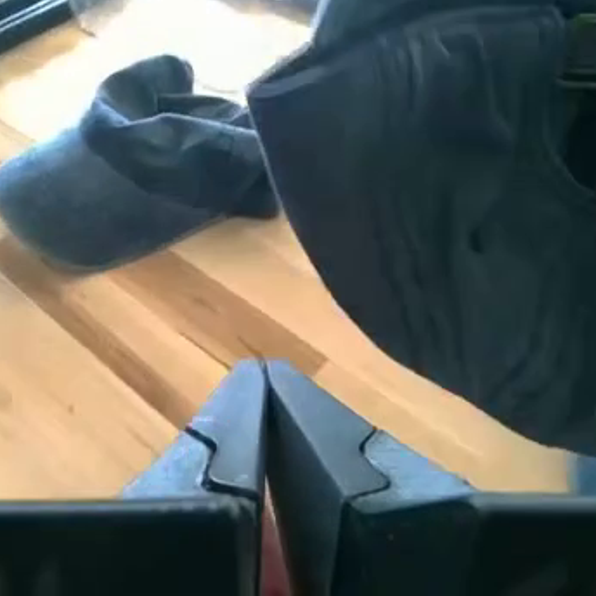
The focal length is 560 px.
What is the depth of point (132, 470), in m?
0.285
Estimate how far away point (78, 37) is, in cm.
57.3
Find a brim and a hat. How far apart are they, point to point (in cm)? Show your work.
Brim: at (70, 205), depth ≈ 35.8 cm
Hat: at (146, 172), depth ≈ 36.3 cm
Difference across the image ≈ 5.3 cm
Depth difference = 36.3 − 35.8 = 0.5 cm
Total distance = √(difference across the image² + depth difference²) = √(5.3² + 0.5²) = 5.3 cm
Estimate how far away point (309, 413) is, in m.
0.080
